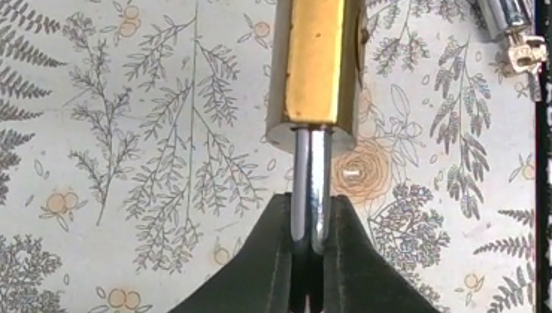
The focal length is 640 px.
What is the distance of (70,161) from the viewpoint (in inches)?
14.15

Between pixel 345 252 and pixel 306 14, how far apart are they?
0.04 metres

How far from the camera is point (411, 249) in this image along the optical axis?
1.179 feet

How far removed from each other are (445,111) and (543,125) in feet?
0.20

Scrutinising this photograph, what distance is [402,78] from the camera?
0.38 meters

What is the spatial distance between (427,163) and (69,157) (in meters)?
0.20

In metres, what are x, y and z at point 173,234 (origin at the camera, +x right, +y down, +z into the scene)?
(-0.055, 0.042, 0.355)

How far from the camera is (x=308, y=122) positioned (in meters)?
0.10

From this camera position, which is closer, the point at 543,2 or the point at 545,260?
the point at 545,260

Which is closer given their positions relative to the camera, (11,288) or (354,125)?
(354,125)

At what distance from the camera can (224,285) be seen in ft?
0.31

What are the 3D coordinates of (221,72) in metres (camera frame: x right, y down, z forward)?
(-0.031, -0.049, 0.371)

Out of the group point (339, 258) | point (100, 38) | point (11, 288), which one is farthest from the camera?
point (100, 38)

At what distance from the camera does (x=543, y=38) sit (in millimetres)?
381

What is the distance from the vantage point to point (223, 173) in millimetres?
362

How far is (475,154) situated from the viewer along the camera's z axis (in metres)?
0.37

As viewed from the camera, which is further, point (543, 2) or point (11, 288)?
point (543, 2)

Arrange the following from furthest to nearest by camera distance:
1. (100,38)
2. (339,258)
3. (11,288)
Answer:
(100,38), (11,288), (339,258)

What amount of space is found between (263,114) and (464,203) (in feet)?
0.41

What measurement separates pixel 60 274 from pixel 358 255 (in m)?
0.28

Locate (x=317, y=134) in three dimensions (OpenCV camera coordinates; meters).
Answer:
(0.007, -0.004, 0.105)

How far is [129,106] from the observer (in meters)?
0.37

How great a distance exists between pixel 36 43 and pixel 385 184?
8.40 inches
